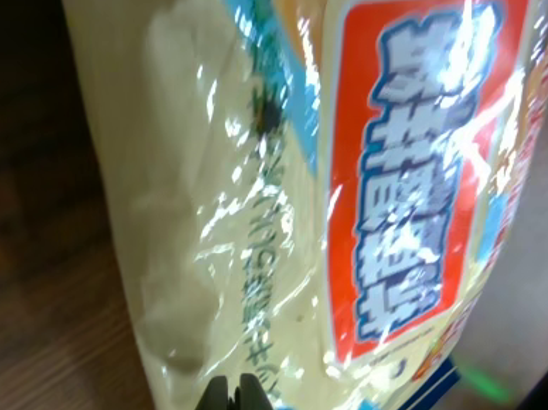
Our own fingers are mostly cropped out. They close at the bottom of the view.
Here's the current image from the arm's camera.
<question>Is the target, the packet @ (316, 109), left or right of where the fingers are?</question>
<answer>right</answer>
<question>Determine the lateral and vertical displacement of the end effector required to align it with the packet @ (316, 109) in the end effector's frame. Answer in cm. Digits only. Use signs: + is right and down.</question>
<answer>[1.5, -5.6]</answer>
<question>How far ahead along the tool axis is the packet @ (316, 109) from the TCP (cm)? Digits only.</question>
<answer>1.4</answer>
